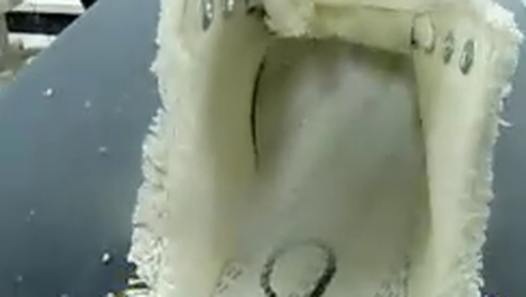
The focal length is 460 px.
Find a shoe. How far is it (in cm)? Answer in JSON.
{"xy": [314, 209], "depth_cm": 17.5}
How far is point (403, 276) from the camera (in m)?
0.153
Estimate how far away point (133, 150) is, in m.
0.197
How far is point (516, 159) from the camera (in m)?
0.230
